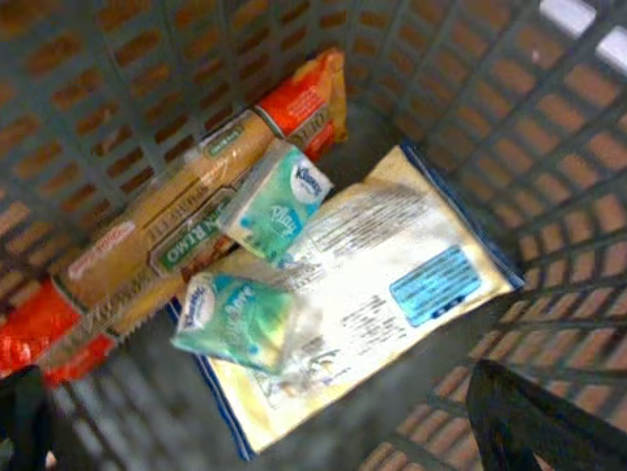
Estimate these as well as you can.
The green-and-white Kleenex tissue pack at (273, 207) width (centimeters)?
Just about 5.0 cm.
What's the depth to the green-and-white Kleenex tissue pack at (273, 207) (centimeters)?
Estimated at 28.7 cm.
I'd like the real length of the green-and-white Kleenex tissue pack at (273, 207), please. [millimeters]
I'd guess 74 mm.
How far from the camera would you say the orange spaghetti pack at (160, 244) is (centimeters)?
That's 28.8 cm.
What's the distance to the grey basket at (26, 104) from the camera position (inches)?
7.4 in or so.
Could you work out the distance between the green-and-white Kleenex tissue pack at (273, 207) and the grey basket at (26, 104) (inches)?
The distance is about 6.1 in.
